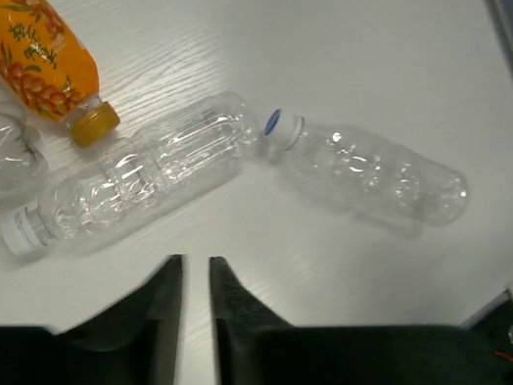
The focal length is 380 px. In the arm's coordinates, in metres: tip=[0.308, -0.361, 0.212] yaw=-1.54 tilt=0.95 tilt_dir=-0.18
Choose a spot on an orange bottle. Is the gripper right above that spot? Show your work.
Orange bottle: at (31, 54)
Where the gripper would land: (141, 247)
Offset right in the picture ≈ -0.080 m
Offset up in the picture ≈ 0.134 m
Picture right, in the arm's axes = (cos(yaw), sin(yaw)) = (cos(-1.54), sin(-1.54)) = (0.031, -1.000)
Picture up, in the arm's axes = (-sin(yaw), cos(yaw)) = (1.000, 0.031)
Move = offset right * picture right + offset up * picture up = -0.080 * (0.031, -1.000) + 0.134 * (1.000, 0.031) = (0.132, 0.084) m
New position = tip + move = (0.308, -0.361) + (0.132, 0.084) = (0.440, -0.277) m
Length of the move = sqrt(0.132^2 + 0.084^2) = 0.156 m
Lined up (within 0.02 m)? 0.156 >= 0.02, so no
